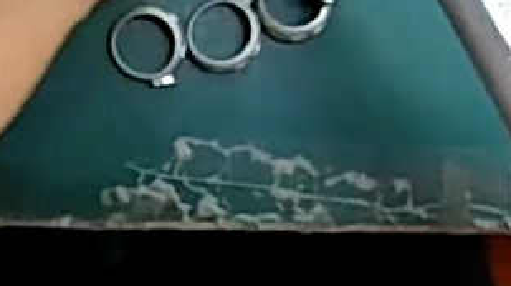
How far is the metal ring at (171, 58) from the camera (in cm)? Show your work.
Opposite edges: (152, 5), (152, 87)
Real size ≈ 2.3 cm
Apparent size = 87 - 5 = 82 px
Focal length ≈ 1000 px
Distance from the camera = focal length * real size / apparent size = 1000 * 2.3 / 82 = 28.0 cm
